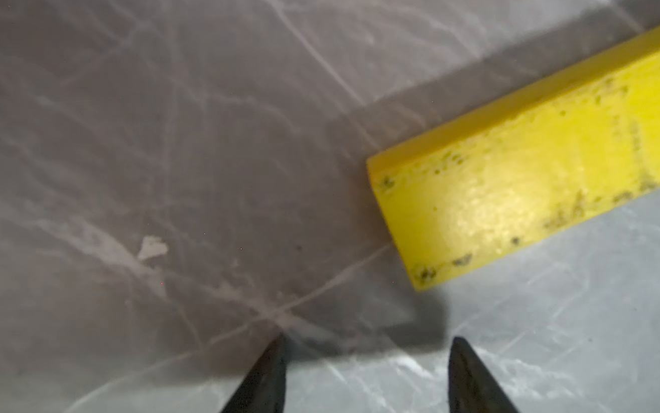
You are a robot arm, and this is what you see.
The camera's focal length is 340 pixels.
**Depth-wise, point (368, 385) or the bottom plank at (582, 141): which comes first?**
the bottom plank at (582, 141)

**Is point (468, 251) less than 40 mm out from the lens?**
nope

**From the camera's viewpoint, is point (436, 10) closer in than point (318, 285)?**
yep

**Is point (154, 350) further back in the scene than point (438, 6)?**
yep

**What distance is point (587, 121) from the camera at?**
around 62 mm

**What is the Euclidean distance between the bottom plank at (582, 141) and point (436, 10)?**
around 40 mm

